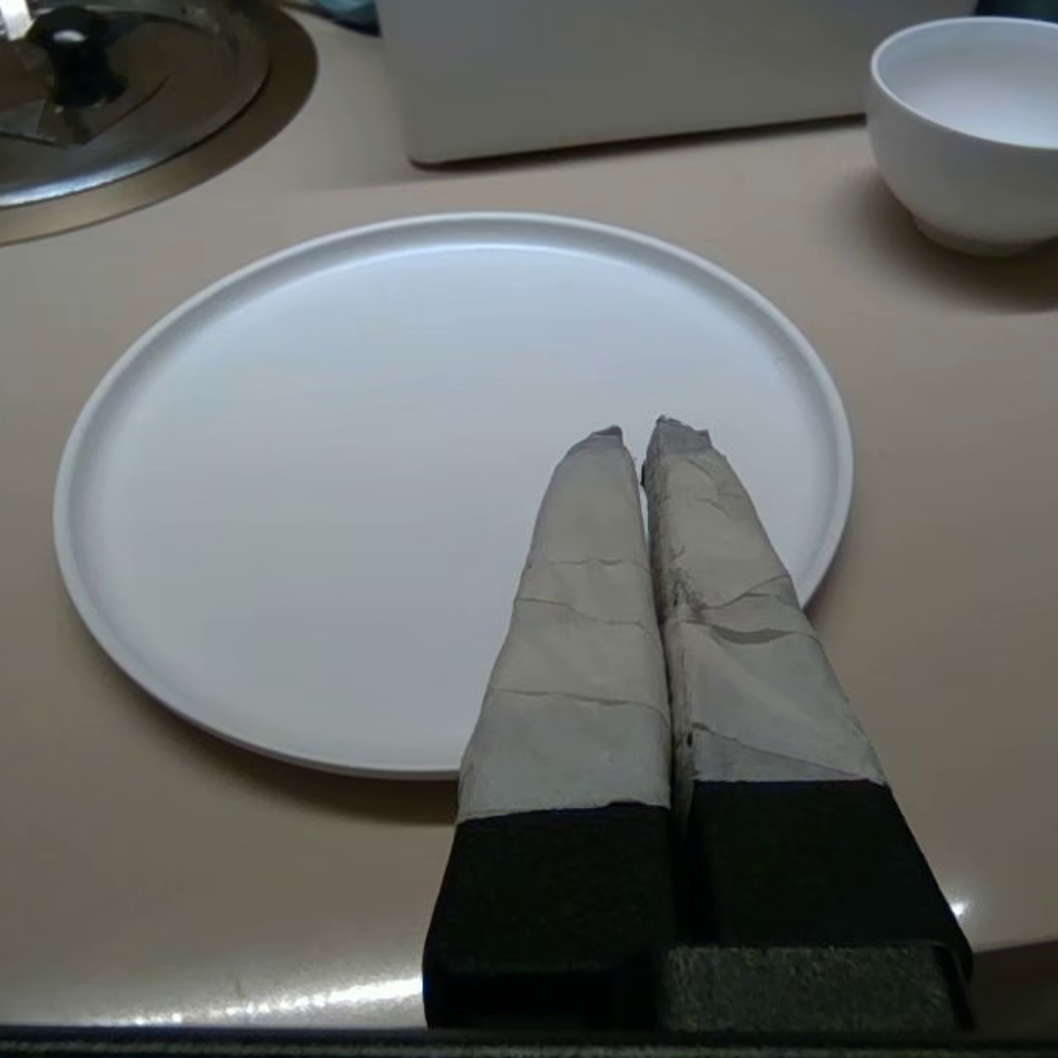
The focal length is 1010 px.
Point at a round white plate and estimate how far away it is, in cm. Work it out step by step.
Location: (324, 431)
Edge pixels: (101, 643), (774, 310)
Span in pixels = √((774 - 101)² + (643 - 310)²) = 751 px
Actual span ≈ 24.2 cm
Depth = focal length × actual span / span in pixels = 1010 × 24.2 / 751 = 32.5 cm
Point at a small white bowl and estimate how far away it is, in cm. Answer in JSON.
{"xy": [1023, 110], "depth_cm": 42.3}
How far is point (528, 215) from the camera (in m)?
0.400
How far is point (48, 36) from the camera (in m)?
0.521
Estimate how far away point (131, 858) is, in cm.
24.2
